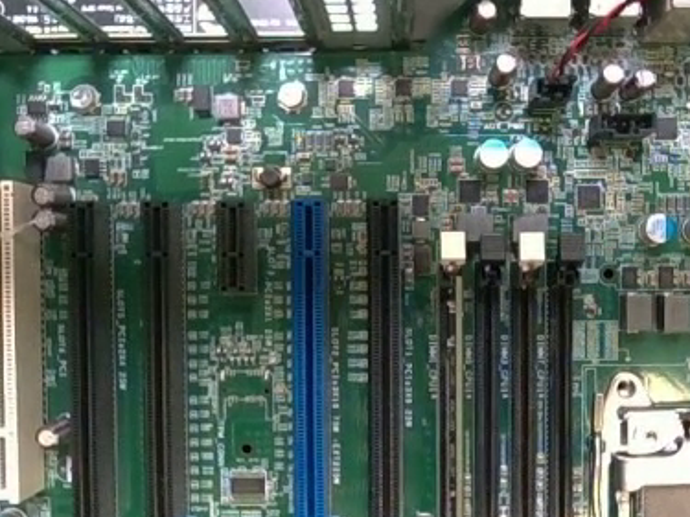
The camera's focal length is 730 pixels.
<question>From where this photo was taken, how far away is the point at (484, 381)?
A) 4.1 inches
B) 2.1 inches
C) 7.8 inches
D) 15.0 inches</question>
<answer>C) 7.8 inches</answer>
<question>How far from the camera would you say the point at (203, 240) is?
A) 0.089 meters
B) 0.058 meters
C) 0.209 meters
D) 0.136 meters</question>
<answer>C) 0.209 meters</answer>
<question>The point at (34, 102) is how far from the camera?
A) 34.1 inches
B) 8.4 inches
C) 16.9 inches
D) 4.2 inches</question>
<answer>B) 8.4 inches</answer>
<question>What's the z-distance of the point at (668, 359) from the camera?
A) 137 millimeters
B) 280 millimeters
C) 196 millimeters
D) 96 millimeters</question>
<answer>C) 196 millimeters</answer>
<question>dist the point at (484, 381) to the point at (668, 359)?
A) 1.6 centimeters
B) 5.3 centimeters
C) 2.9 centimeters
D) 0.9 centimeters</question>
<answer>B) 5.3 centimeters</answer>
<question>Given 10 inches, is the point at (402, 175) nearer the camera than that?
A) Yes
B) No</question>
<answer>A) Yes</answer>
